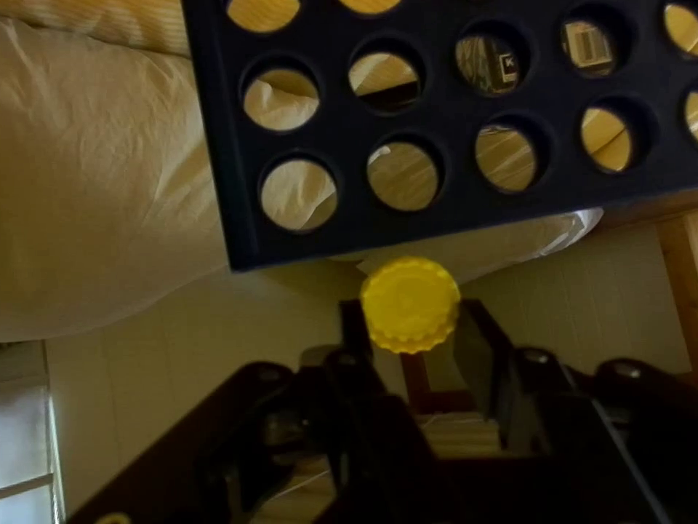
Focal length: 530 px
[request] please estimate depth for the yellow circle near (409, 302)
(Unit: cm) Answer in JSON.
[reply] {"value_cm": 16.6}
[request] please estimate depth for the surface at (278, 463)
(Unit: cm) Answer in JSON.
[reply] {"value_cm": 11.9}
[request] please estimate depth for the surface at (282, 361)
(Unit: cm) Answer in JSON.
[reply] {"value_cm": 168.9}
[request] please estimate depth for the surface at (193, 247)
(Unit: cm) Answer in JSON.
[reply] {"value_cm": 49.5}
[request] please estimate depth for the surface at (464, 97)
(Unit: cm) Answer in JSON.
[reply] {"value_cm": 16.9}
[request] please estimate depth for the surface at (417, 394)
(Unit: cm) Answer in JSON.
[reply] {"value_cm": 219.7}
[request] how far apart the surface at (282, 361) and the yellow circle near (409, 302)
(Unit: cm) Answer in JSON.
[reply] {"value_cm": 157.0}
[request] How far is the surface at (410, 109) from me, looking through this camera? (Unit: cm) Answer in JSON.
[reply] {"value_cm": 16.7}
